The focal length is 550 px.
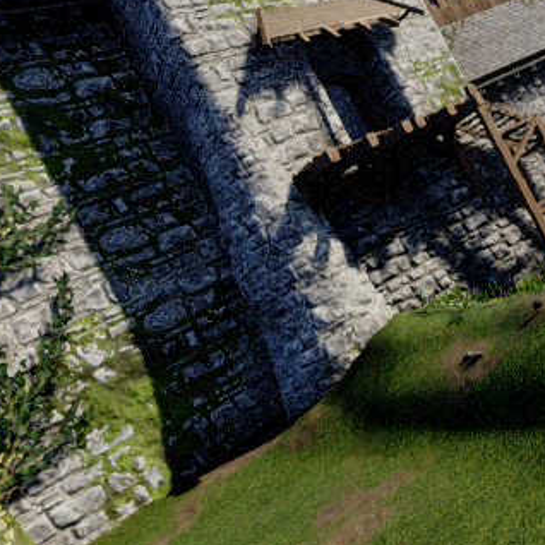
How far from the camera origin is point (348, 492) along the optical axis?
394 inches

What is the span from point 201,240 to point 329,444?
295 inches

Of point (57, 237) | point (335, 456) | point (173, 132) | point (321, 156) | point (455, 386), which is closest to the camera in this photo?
point (455, 386)

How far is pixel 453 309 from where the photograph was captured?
13.0m

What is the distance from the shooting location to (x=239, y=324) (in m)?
16.9

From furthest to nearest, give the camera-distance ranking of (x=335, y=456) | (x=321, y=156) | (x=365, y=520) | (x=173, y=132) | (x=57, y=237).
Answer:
(x=173, y=132) > (x=57, y=237) > (x=321, y=156) > (x=335, y=456) > (x=365, y=520)

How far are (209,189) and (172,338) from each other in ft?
14.8

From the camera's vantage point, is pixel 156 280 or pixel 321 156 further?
pixel 156 280

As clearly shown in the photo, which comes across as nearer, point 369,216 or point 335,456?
point 335,456

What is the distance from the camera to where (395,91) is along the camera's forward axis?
57.6 ft

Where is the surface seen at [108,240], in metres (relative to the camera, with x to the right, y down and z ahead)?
(-4.32, -0.92, 16.21)

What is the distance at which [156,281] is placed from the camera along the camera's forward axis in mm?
16403

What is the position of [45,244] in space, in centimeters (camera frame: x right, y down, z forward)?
(-572, -78, 1565)

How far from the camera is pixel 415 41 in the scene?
18.3 metres

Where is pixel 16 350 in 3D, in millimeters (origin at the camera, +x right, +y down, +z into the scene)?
(-6038, 1858, 14856)

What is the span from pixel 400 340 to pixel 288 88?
8.10 meters

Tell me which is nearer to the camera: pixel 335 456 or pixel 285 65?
pixel 335 456

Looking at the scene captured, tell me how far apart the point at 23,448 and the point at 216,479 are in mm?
4469

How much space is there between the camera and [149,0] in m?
15.3

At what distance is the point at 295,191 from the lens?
15.0 meters

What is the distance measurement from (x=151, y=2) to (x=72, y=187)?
17.8 feet

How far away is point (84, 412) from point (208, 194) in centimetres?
687

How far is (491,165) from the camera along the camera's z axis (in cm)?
1809
